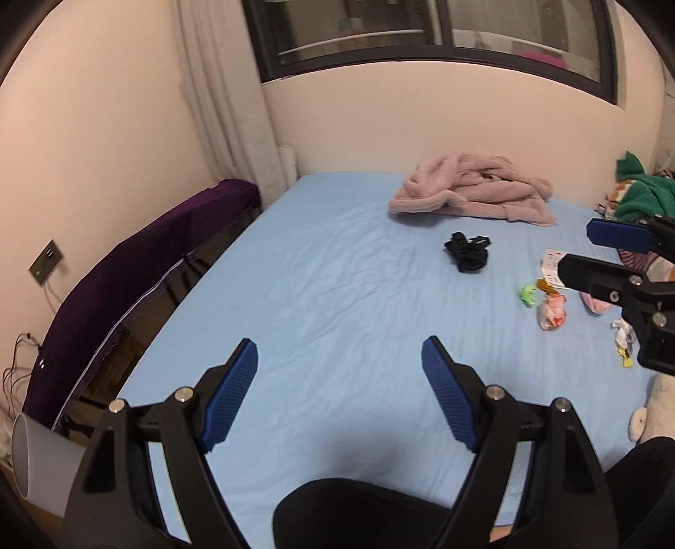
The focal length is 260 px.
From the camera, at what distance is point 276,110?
1.009m

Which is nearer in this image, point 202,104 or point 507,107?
point 507,107

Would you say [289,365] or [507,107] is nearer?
[289,365]

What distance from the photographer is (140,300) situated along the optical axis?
70.3 centimetres

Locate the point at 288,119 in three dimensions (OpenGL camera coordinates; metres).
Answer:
(-0.235, 0.719, -1.026)

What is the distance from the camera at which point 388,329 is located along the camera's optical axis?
52.1 centimetres

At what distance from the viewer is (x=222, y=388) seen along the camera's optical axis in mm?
81

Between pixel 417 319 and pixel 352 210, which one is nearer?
pixel 417 319

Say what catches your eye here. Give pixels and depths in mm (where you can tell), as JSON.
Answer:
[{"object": "white paper slip", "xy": [554, 262], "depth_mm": 516}, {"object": "pink crumpled wrapper", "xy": [551, 312], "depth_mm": 405}, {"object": "small white crumpled wrapper", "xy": [623, 331]}, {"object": "black garment", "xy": [468, 253], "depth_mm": 550}, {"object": "bare blue bed sheet", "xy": [320, 295], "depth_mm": 619}, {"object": "pink blanket", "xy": [473, 190], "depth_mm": 723}]

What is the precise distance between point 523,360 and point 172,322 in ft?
2.934

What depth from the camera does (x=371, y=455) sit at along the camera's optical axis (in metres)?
0.350

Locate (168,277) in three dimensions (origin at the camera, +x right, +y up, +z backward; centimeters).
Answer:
(-62.6, -1.0, -80.1)

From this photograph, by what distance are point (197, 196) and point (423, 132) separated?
3.306ft

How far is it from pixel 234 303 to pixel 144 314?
696 mm

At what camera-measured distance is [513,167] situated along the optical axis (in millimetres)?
726

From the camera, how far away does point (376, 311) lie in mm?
558

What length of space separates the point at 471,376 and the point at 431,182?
677 millimetres

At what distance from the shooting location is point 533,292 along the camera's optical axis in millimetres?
473
